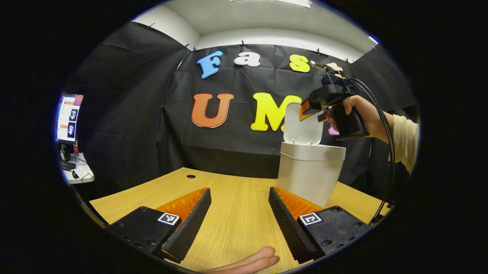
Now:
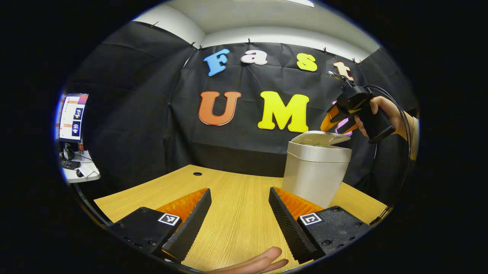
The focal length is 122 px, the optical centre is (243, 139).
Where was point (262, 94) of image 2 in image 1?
[255, 96]
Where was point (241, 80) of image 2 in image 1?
[233, 82]
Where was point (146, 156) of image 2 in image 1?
[140, 159]
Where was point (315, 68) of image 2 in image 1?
[307, 69]
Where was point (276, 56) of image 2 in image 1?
[269, 58]
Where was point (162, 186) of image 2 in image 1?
[156, 189]
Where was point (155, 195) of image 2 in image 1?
[150, 197]
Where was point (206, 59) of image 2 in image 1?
[199, 61]
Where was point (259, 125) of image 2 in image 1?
[252, 127]
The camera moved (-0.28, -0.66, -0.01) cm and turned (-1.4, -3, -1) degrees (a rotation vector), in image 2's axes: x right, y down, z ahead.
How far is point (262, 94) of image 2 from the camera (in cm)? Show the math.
In image 1: (255, 96)
Lens distortion: too large to triangulate
Estimated depth ≈ 79.7 cm
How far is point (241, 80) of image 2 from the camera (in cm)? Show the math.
In image 1: (233, 82)
Lens distortion: too large to triangulate
Estimated depth ≈ 82.2 cm
